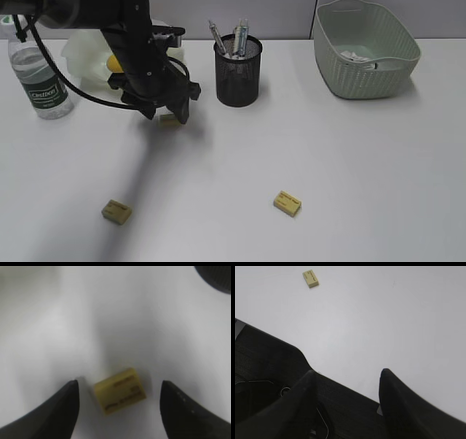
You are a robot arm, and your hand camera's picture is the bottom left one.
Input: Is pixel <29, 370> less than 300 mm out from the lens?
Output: yes
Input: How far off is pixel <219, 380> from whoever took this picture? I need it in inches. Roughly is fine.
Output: 5 in
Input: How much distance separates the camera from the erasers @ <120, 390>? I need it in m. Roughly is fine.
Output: 0.12 m
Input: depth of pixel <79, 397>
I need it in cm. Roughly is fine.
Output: 12 cm
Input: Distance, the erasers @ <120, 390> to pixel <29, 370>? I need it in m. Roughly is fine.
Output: 0.07 m
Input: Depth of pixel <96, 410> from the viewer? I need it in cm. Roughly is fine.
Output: 13 cm
